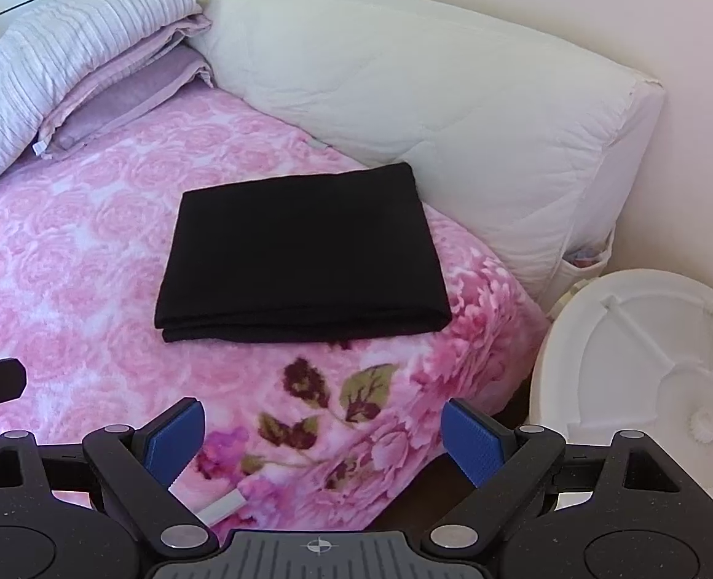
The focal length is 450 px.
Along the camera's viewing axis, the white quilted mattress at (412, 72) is 23.4 in out.
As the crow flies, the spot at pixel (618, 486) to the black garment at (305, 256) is 19.0 in.
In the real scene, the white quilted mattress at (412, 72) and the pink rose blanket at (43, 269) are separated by 24.4 in, point to point.
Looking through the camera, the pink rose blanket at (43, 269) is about 22.8 in away.
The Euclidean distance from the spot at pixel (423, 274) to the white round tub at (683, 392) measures 15.1 in.
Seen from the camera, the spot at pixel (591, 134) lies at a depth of 18.6 in.
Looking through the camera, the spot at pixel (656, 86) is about 17.4 in away.
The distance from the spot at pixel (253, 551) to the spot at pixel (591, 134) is 22.0 in.
